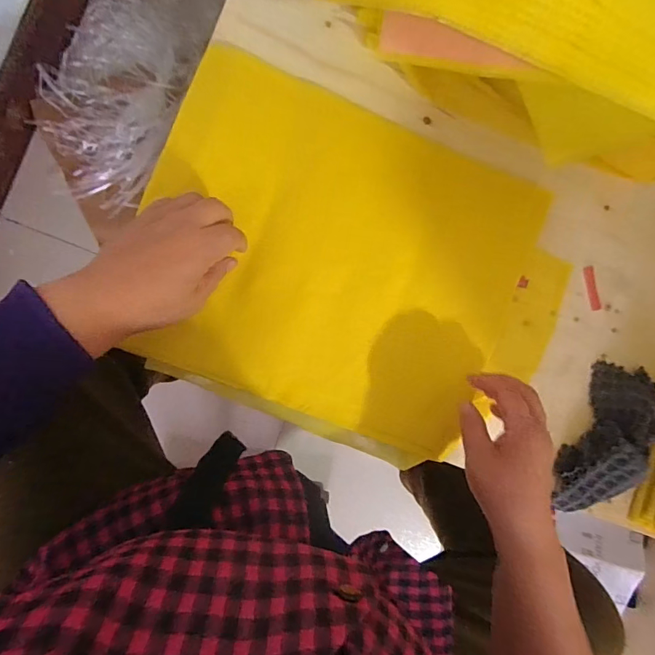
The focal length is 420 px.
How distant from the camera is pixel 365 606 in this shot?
227 millimetres

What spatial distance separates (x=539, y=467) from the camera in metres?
0.33

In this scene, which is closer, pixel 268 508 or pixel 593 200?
pixel 268 508

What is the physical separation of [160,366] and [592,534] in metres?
0.84

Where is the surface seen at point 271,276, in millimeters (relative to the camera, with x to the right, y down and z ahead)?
(-53, -47, 398)

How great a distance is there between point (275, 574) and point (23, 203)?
817mm

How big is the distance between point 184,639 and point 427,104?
1.545 ft

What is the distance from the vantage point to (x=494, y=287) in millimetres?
434

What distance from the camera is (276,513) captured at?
13.54 inches

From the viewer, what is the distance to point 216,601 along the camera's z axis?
0.713 feet

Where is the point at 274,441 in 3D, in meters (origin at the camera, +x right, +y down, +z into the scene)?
(-0.102, 0.220, 0.800)

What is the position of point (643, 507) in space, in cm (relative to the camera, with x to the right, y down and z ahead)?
(34.4, 19.8, 46.6)

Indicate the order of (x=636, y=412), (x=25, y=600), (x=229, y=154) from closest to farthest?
(x=25, y=600)
(x=229, y=154)
(x=636, y=412)

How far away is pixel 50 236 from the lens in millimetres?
799

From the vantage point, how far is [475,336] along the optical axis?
429mm

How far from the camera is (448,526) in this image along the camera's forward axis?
623 mm

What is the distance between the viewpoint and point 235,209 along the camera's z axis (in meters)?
0.39

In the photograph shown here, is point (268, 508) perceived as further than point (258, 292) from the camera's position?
No

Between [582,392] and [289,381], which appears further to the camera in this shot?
[582,392]

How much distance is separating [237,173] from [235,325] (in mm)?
138

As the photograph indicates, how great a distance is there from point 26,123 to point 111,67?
175 millimetres

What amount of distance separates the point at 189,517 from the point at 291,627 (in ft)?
0.52

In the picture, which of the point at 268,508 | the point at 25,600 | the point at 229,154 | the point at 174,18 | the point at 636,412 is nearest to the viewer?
the point at 25,600
